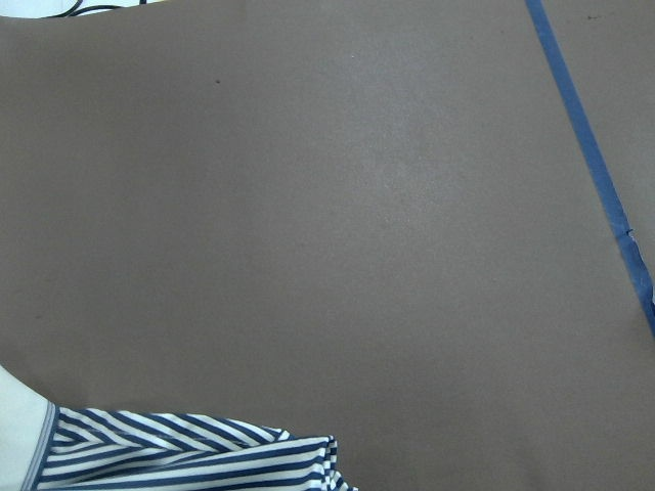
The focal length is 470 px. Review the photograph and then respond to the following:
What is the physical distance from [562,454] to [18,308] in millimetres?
297

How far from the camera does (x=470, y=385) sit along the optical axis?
9.42 inches

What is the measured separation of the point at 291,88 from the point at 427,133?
0.302 ft

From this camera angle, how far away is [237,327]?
0.26 m

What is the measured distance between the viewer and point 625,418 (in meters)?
0.23

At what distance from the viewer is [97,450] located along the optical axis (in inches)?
9.07

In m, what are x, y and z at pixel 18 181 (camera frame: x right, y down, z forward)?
(-0.192, -0.039, 0.293)

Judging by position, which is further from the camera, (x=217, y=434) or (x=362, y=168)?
(x=362, y=168)

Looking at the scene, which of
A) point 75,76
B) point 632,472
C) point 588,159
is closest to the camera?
point 632,472

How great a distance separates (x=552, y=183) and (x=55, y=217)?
293 millimetres

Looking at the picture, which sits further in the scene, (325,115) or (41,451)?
(325,115)

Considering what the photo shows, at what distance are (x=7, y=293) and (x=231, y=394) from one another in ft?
0.47

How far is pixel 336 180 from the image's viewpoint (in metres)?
0.28

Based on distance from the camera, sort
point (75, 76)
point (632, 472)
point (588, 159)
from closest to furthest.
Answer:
point (632, 472)
point (588, 159)
point (75, 76)

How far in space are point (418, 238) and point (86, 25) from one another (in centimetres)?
27.5

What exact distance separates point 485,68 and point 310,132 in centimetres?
12.0

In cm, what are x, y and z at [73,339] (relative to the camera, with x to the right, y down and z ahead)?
(-14.0, 5.2, 25.8)

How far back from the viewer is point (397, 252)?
0.27m

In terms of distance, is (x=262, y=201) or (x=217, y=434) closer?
(x=217, y=434)

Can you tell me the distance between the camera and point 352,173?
0.28 meters

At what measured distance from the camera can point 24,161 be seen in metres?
0.30

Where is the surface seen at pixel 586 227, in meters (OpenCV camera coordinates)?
(0.144, -0.009, 0.264)

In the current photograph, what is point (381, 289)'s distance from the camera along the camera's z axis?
10.16 inches
